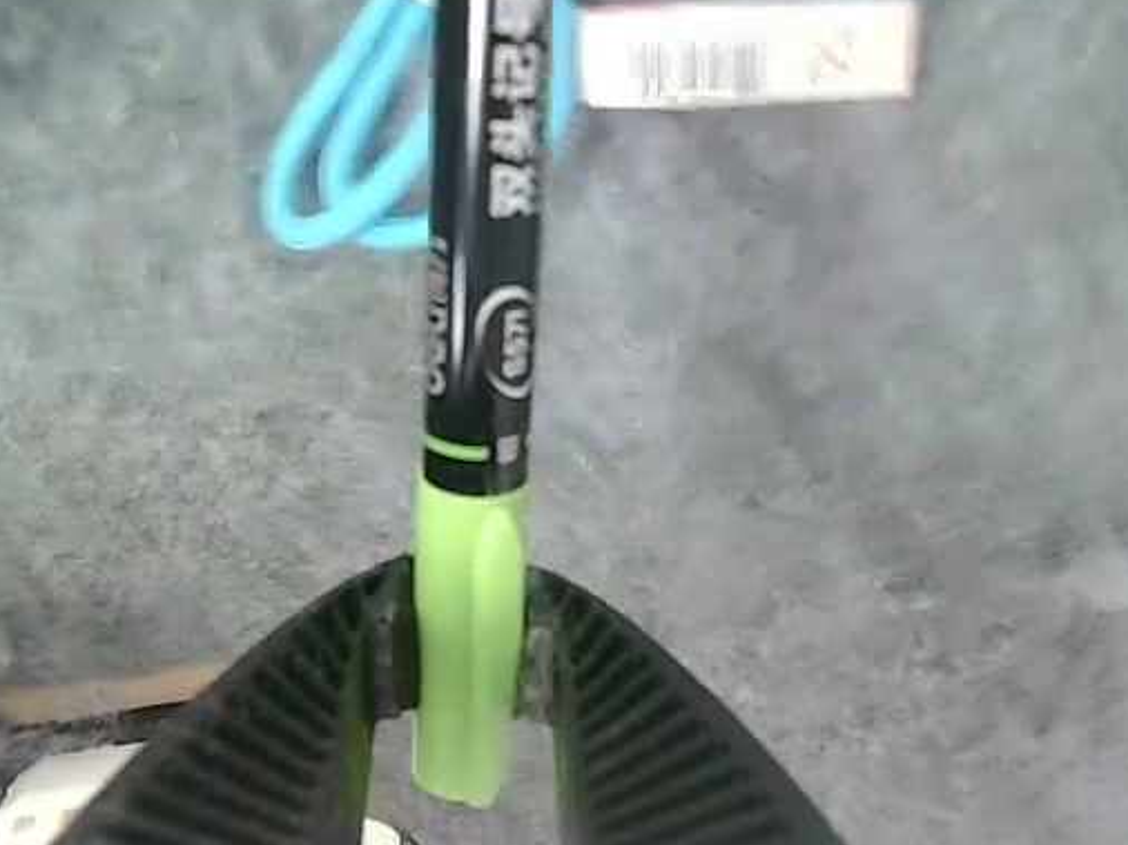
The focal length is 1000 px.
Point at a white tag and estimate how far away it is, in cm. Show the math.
Position in the image: (723, 54)
Endpoints: (580, 60), (916, 45)
Size in pixels = sqrt((916 - 580)**2 + (60 - 45)**2) = 336 px
True size ~ 6.1 cm
Depth = focal length * true size / size in pixels = 1000 * 6.1 / 336 = 18.2 cm
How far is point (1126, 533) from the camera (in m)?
0.227
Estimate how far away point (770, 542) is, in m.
0.224
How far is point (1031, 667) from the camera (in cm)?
23.7
